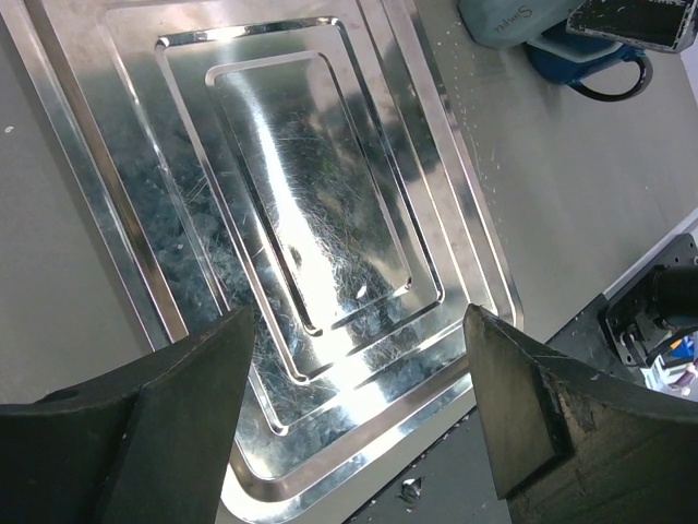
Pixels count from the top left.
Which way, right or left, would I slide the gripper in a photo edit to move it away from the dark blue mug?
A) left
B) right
A
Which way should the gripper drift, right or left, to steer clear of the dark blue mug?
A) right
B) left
B
